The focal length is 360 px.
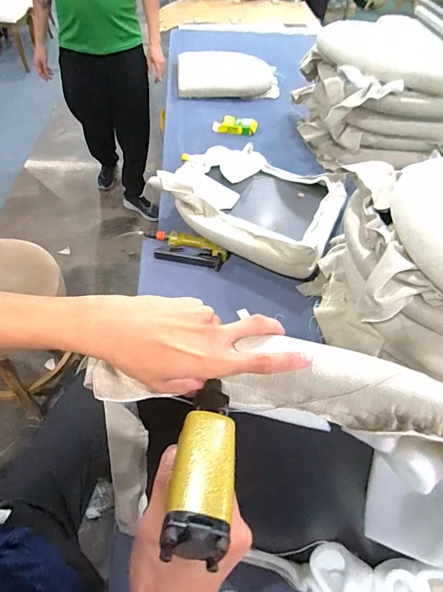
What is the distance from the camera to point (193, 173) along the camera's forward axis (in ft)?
3.53

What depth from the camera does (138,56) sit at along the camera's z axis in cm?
173.1

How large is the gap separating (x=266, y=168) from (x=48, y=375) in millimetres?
1076

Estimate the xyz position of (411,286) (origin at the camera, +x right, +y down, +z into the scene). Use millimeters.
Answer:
(305, -16, 599)

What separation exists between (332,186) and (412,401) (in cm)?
94.8

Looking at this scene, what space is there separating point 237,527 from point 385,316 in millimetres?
467

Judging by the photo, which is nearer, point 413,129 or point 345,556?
point 345,556

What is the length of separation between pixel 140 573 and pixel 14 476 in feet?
1.32

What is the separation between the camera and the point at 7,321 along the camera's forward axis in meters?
0.27

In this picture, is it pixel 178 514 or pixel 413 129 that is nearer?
pixel 178 514

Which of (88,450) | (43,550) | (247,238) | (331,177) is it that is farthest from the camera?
(331,177)

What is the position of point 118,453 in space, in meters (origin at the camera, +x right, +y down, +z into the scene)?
(-0.128, 0.196, 0.450)

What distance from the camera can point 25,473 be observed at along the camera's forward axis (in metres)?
0.56

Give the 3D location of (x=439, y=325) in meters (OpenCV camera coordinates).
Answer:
(0.360, 0.048, 0.618)

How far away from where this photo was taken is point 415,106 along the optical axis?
116.3cm

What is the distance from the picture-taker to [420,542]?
376 millimetres

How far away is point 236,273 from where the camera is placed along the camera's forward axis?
97.2 cm

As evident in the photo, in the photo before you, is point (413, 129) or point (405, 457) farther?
point (413, 129)

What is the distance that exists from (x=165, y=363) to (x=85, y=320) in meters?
0.07

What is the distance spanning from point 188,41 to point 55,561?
2.52 metres

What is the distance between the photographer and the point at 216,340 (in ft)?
1.02

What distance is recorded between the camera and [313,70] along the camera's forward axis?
50.48 inches

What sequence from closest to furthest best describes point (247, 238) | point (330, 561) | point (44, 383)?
point (330, 561), point (247, 238), point (44, 383)
